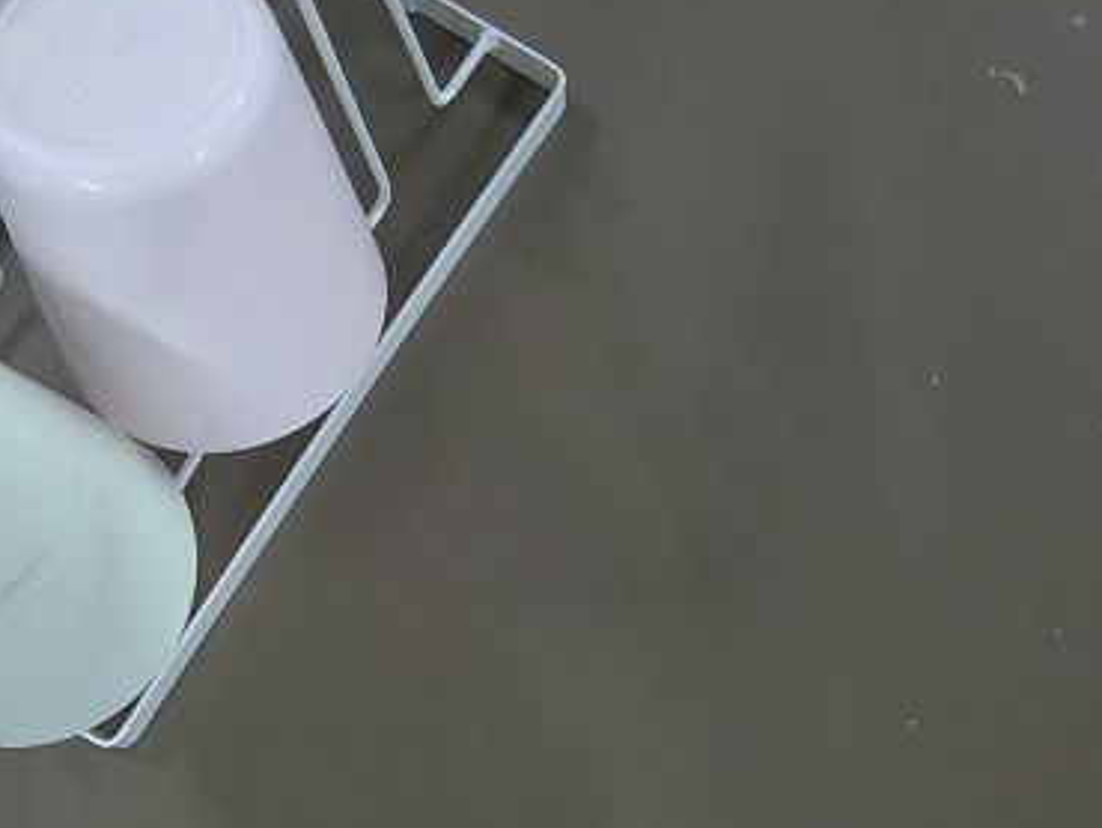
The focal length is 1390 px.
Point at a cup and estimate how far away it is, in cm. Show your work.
Position in the image: (183, 215)
Edges: (21, 259), (322, 130)
Apparent span = √((322 - 21)² + (259 - 130)²) = 327 px
Real span ≈ 6.2 cm
Distance from the camera = focal length · real span / apparent span = 1390 · 6.2 / 327 = 26.4 cm
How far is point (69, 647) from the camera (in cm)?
27.1
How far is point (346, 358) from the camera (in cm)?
30.3
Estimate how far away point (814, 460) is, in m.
0.384
